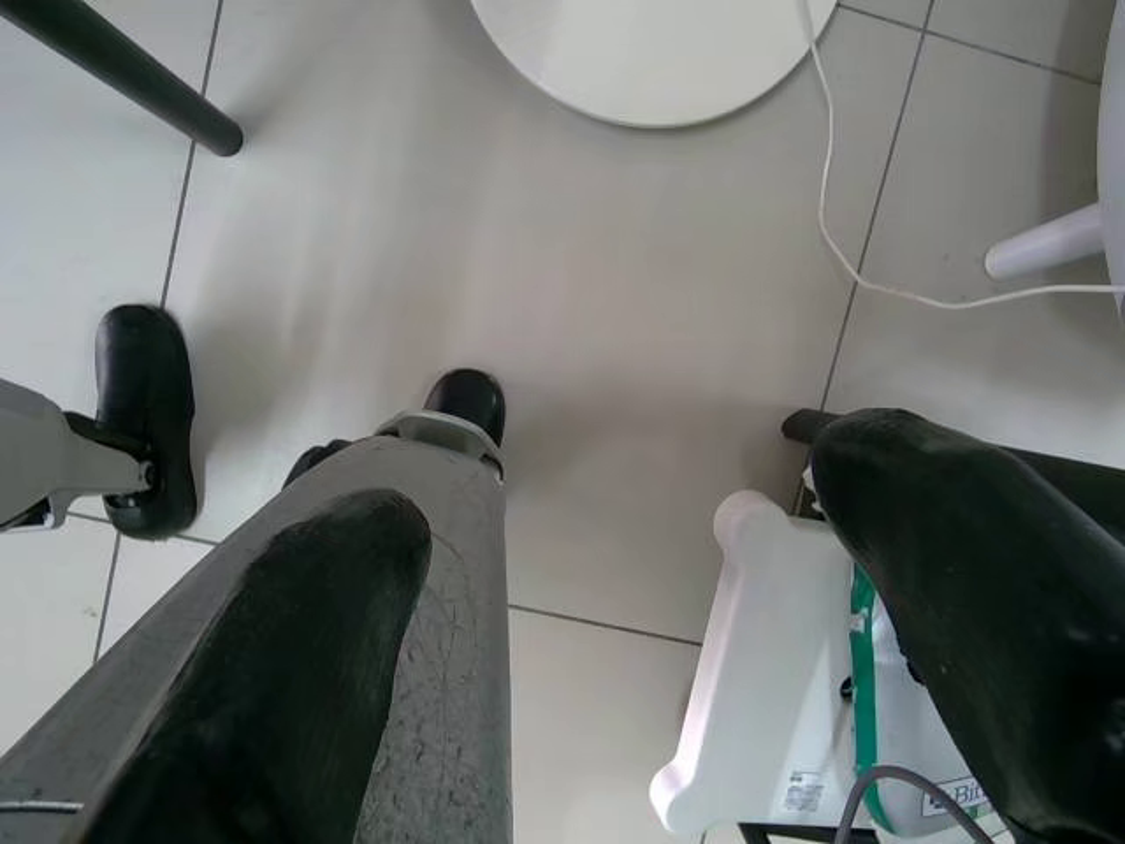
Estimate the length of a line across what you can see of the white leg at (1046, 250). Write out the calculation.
True size ≈ 3.1 cm
Edge pixels: (1038, 227), (1053, 266)
Size in pixels = √((1053 − 1038)² + (266 − 227)²) = 42 px
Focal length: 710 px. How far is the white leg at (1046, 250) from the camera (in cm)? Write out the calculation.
Depth = focal length × true size ÷ size in pixels = 710 × 3.1 ÷ 42 = 52.4 cm
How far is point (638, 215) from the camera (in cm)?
60.8
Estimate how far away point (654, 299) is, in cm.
61.5
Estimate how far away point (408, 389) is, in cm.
60.6
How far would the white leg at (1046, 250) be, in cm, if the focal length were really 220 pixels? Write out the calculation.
Depth = focal length × true size ÷ size in pixels = 220 × 3.1 ÷ 42 = 16.2 cm
